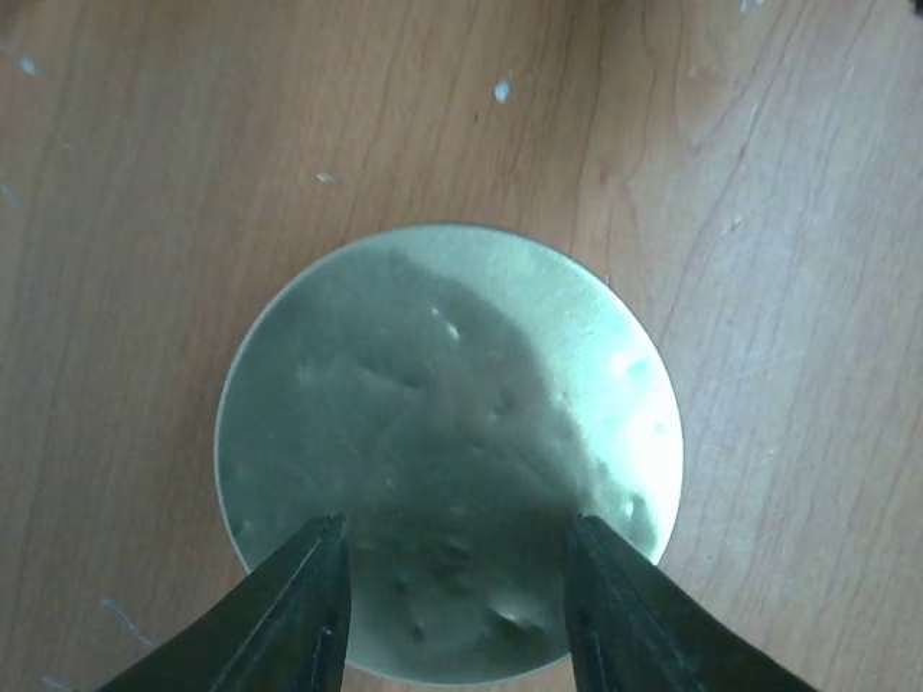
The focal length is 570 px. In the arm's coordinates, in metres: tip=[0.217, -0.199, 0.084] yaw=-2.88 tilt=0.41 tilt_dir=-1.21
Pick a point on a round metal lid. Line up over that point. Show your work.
Round metal lid: pixel (443, 385)
Going straight down, the gripper lands at: (460, 545)
Offset right in the picture ≈ -0.003 m
Offset up in the picture ≈ 0.028 m
Picture right, in the arm's axes = (cos(yaw), sin(yaw)) = (cos(-2.88), sin(-2.88)) = (-0.966, -0.259)
Picture up, in the arm's axes = (-sin(yaw), cos(yaw)) = (0.259, -0.966)
Move = offset right × picture right + offset up × picture up = -0.003 × (-0.966, -0.259) + 0.028 × (0.259, -0.966) = (0.010, -0.026) m
New position = tip + move = (0.217, -0.199) + (0.010, -0.026) = (0.227, -0.225) m
Distance to move = √(0.010² + (-0.026)²) = 0.028 m
Already lined up (within 0.02 m)? 0.028 ≥ 0.02, so no
